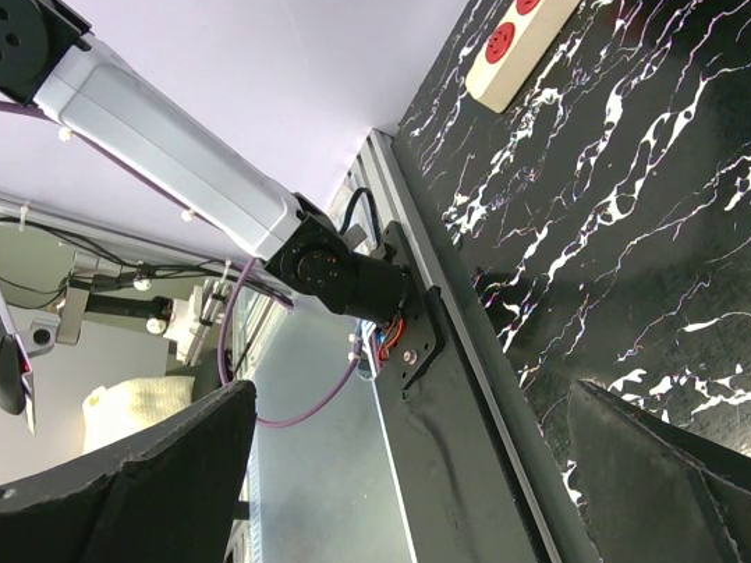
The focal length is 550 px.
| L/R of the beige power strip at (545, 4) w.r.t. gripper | right |
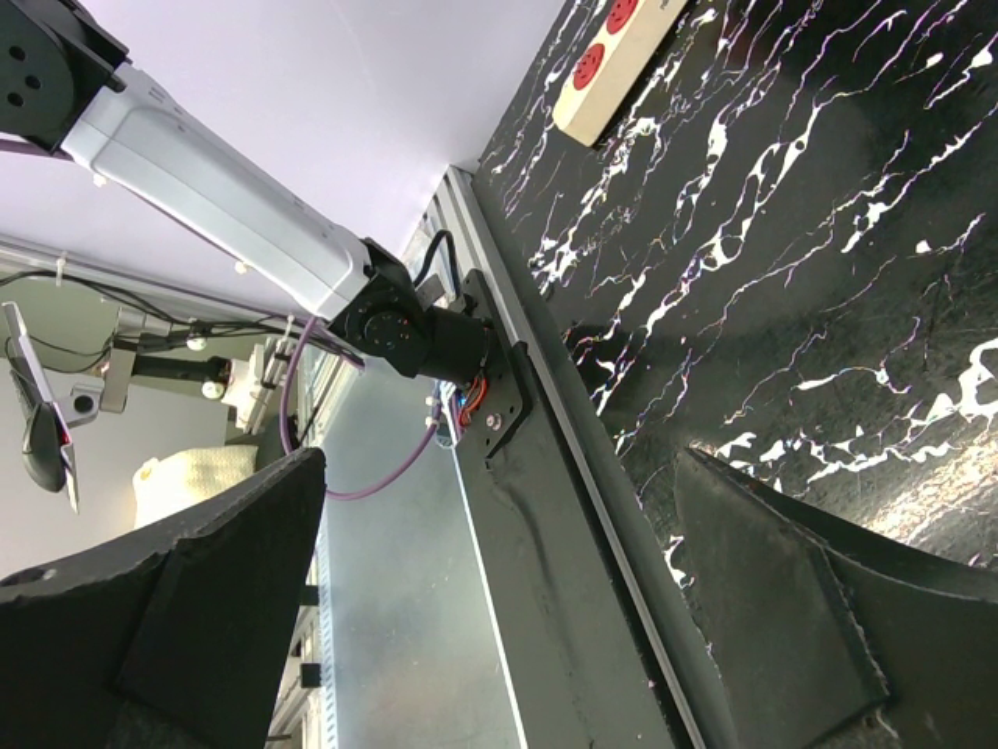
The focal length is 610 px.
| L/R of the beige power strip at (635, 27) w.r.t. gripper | right |
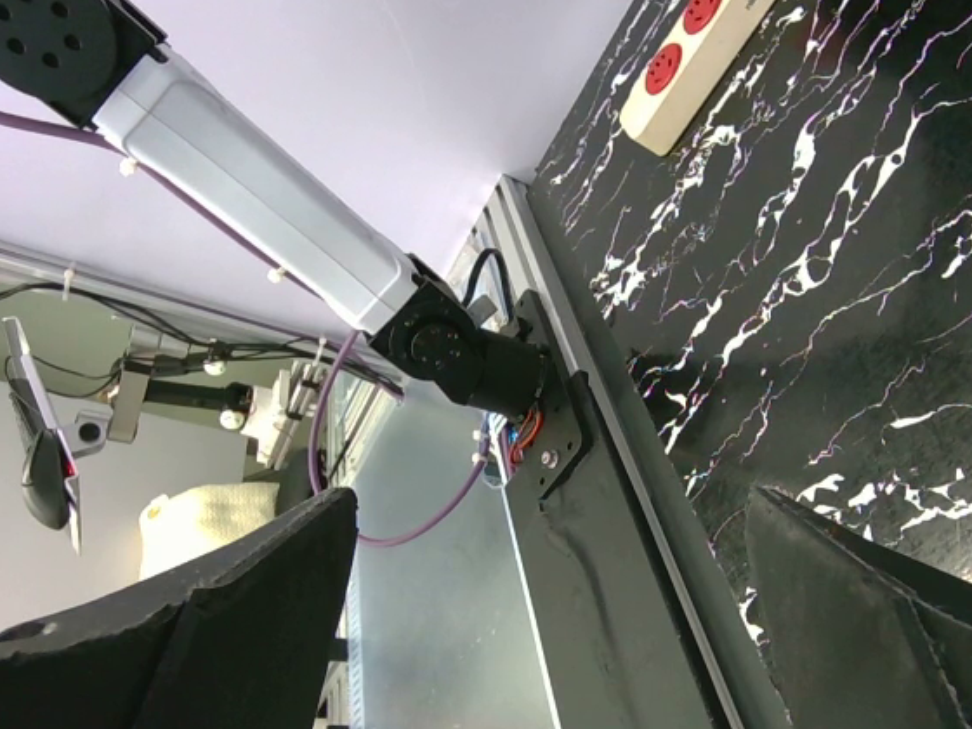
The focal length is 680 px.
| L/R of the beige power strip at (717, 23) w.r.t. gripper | right |
